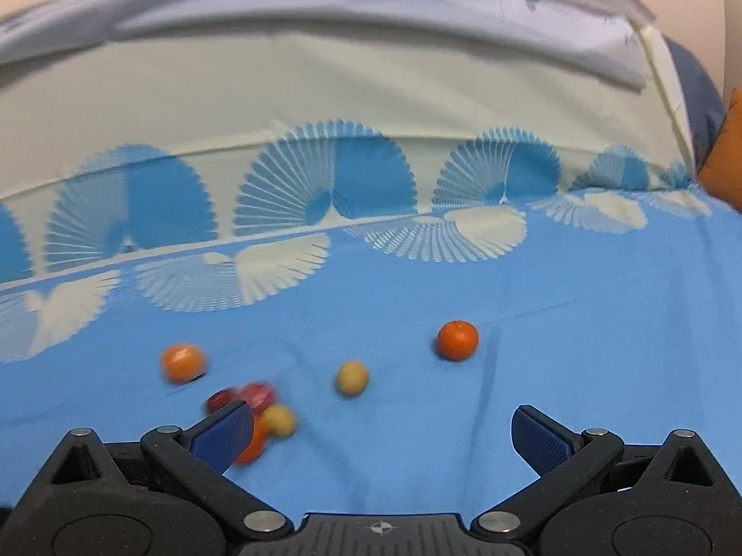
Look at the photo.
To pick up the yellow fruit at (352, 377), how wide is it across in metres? 0.026 metres
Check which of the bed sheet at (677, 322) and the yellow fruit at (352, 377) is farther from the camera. the bed sheet
